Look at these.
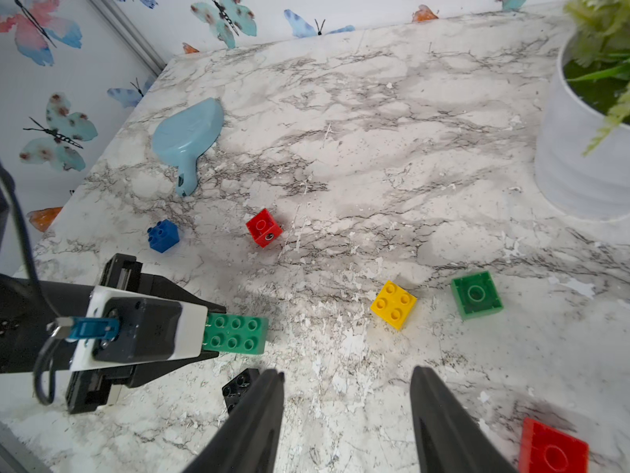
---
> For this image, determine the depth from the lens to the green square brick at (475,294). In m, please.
About 0.220 meters.
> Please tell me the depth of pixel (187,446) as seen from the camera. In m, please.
About 0.278 meters.
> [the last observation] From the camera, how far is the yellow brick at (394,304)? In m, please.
About 0.239 meters.
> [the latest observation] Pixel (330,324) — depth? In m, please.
About 0.274 meters.
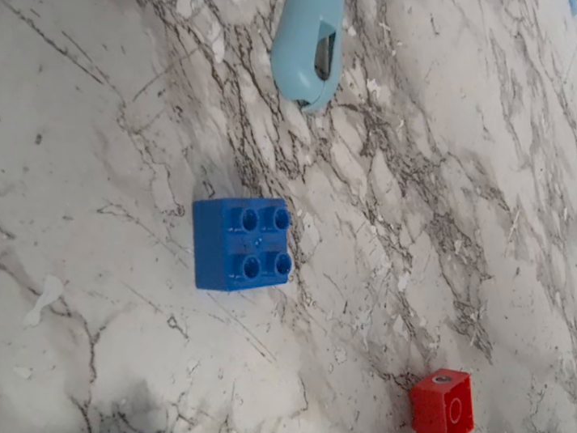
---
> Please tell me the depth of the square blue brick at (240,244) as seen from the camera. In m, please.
About 0.198 meters.
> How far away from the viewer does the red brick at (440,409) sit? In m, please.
About 0.290 meters.
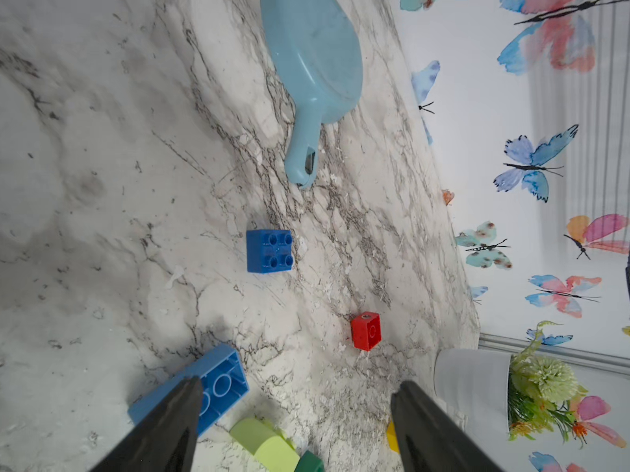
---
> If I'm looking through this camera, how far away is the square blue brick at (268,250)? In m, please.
About 0.201 meters.
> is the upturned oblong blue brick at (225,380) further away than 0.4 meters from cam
No.
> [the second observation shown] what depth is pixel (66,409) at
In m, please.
About 0.169 meters.
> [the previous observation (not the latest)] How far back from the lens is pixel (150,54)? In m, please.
About 0.195 meters.
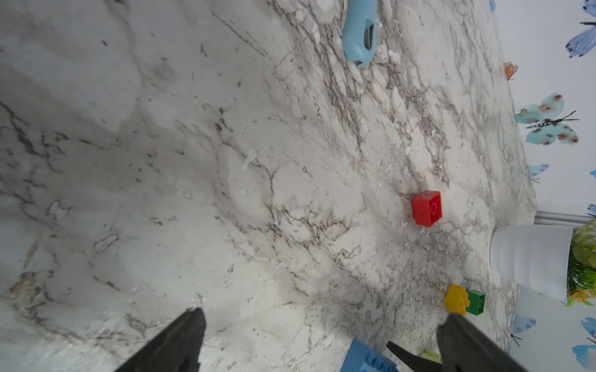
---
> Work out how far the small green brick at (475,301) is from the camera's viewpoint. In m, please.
About 0.394 meters.
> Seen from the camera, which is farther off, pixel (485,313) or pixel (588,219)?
Pixel (588,219).
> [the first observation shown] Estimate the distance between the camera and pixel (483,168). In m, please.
About 0.282 meters.
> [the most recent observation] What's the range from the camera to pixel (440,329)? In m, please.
About 0.084 meters.
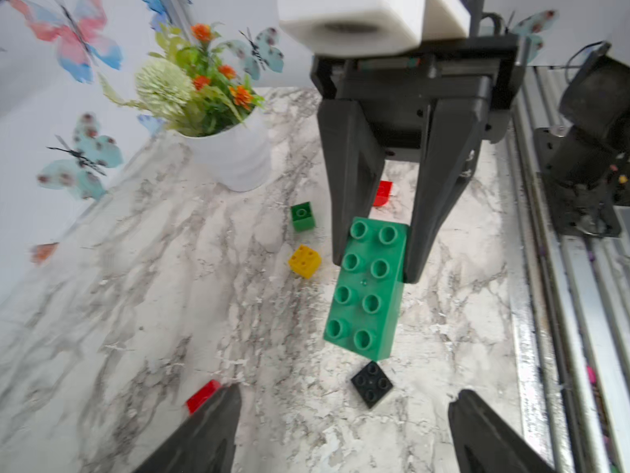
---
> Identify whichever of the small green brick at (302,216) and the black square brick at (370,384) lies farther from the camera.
The small green brick.
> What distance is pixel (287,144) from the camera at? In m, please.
About 0.542 meters.
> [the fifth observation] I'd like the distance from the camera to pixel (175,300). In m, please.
About 0.390 meters.
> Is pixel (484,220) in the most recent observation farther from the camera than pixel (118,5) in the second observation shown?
Yes.
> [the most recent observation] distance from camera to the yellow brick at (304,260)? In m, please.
About 0.358 meters.
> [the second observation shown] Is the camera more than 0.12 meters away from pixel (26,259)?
Yes.
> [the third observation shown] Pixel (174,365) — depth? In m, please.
About 0.162 meters.
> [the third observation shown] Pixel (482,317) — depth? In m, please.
About 0.818 meters.
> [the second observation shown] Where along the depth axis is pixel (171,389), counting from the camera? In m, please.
About 0.197 meters.
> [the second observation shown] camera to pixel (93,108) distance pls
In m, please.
About 0.180 meters.
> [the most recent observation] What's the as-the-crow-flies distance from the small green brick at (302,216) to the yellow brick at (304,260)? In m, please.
About 0.070 meters.
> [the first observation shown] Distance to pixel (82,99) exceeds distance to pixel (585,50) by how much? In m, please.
About 0.462 meters.
